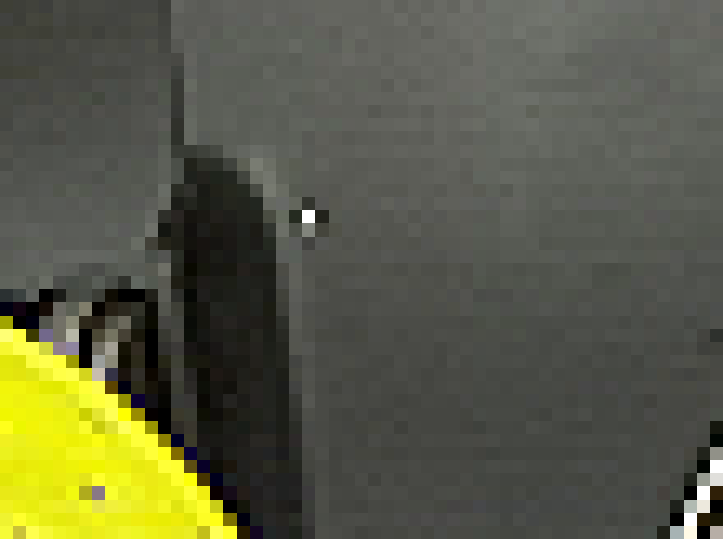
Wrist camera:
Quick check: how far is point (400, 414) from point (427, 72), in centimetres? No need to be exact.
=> 12 cm
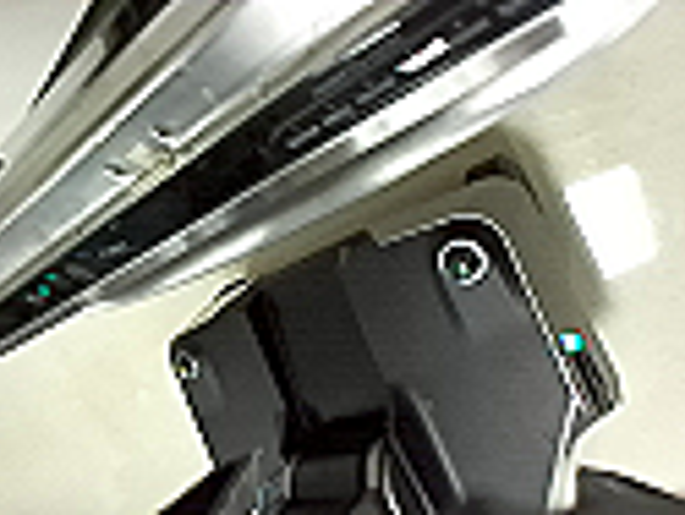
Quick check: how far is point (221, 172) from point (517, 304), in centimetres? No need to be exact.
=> 42 cm
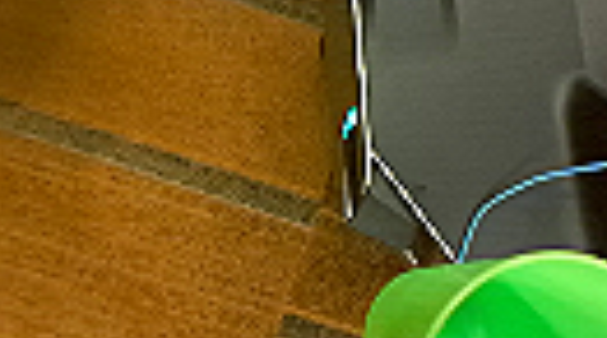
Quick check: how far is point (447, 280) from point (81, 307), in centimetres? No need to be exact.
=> 73 cm
